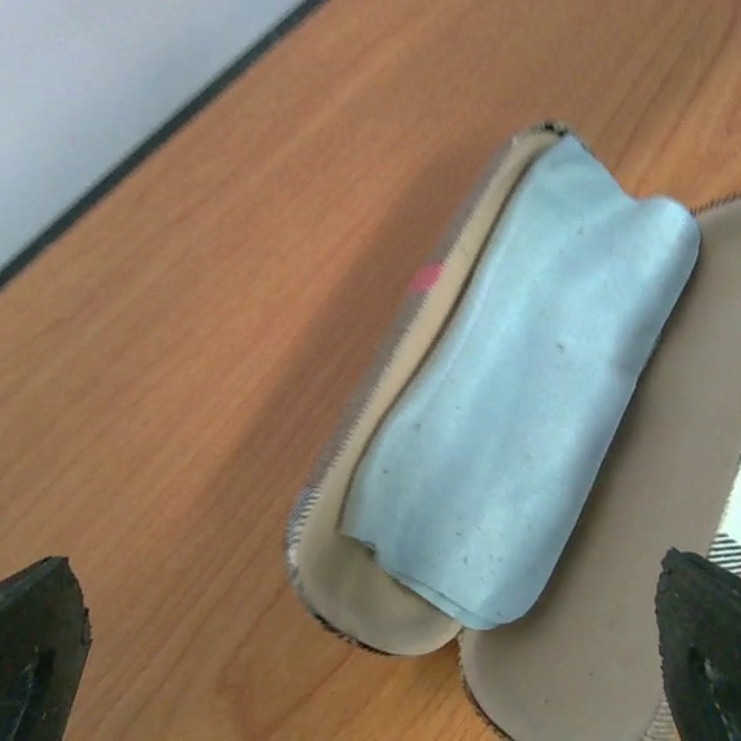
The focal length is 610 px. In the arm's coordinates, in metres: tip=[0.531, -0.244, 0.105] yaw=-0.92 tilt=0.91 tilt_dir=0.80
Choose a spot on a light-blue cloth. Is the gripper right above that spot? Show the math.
Light-blue cloth: at (474, 479)
Spot straight below the gripper: (419, 626)
Offset right in the picture ≈ 0.017 m
Offset up in the picture ≈ 0.036 m
Picture right, in the arm's axes = (cos(yaw), sin(yaw)) = (cos(-0.92), sin(-0.92)) = (0.606, -0.796)
Picture up, in the arm's axes = (-sin(yaw), cos(yaw)) = (0.796, 0.606)
Move = offset right × picture right + offset up × picture up = 0.017 × (0.606, -0.796) + 0.036 × (0.796, 0.606) = (0.039, 0.008) m
Target = tip + move = (0.531, -0.244) + (0.039, 0.008) = (0.570, -0.236) m
Distance to move = √(0.039² + 0.008²) = 0.040 m
Lined up (within 0.02 m)? 0.040 ≥ 0.02, so no
